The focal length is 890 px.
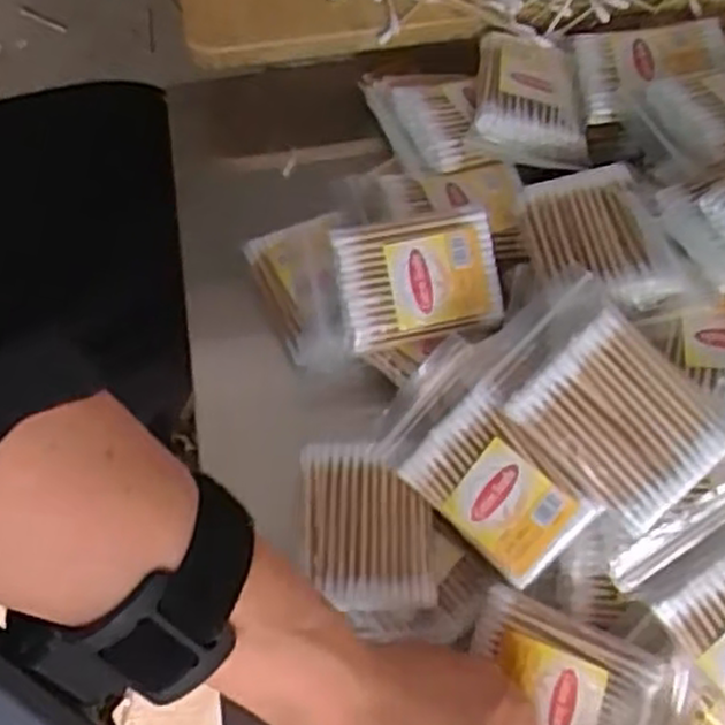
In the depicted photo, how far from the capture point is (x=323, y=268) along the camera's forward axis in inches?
17.25

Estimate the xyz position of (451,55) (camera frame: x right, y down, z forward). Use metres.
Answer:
(0.049, -0.168, 0.487)

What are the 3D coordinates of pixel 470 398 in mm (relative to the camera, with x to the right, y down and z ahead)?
(44, 15, 368)

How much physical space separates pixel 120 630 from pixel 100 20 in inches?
37.47

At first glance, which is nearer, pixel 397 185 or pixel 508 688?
pixel 508 688

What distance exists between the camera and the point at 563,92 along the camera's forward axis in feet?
1.456

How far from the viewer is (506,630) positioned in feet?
1.175

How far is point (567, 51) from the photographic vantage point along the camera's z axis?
1.497 ft

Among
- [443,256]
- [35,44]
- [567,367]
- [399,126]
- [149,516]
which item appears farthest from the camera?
[35,44]

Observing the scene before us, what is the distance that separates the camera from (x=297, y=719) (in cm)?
28.2

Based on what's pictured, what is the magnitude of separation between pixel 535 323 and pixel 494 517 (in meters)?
0.080

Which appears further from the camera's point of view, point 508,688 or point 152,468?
point 508,688

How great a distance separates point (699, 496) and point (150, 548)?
0.202m

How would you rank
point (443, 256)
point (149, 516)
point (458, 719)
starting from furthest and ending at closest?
point (443, 256)
point (458, 719)
point (149, 516)

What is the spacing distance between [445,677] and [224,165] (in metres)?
0.337

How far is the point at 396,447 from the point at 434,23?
0.225 m

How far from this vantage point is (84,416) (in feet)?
0.774

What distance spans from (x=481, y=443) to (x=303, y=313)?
12.0cm

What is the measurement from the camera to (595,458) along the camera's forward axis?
349mm

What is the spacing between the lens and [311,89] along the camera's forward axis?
518 millimetres

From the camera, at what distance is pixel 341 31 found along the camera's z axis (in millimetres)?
457

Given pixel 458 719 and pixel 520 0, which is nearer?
pixel 458 719

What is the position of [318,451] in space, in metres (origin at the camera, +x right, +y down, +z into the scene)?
(-0.020, 0.039, 0.397)
